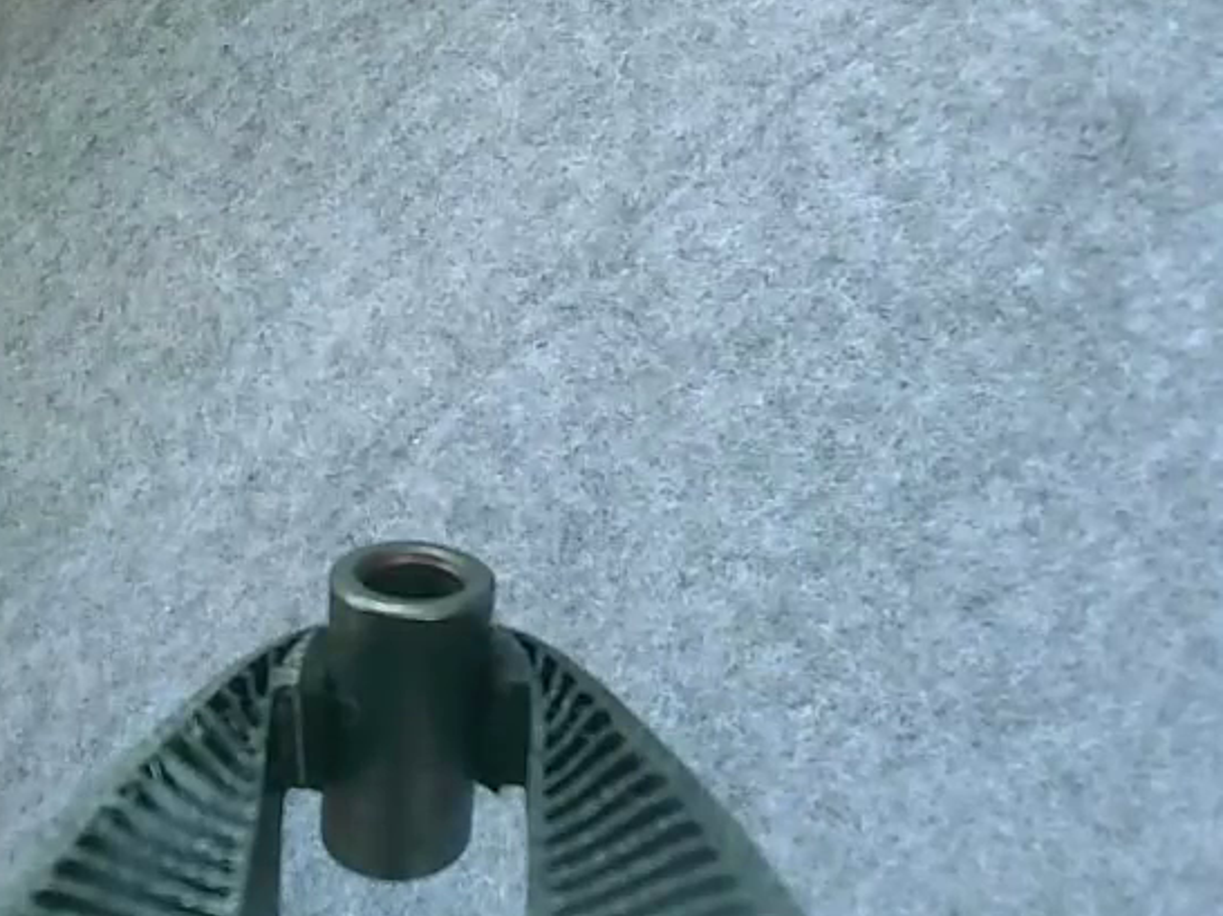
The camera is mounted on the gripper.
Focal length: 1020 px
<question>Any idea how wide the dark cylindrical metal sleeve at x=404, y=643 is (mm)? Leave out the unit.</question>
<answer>16</answer>
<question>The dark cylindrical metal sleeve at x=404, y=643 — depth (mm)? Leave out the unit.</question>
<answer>111</answer>
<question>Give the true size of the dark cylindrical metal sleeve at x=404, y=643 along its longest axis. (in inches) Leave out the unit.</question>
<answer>1.5</answer>
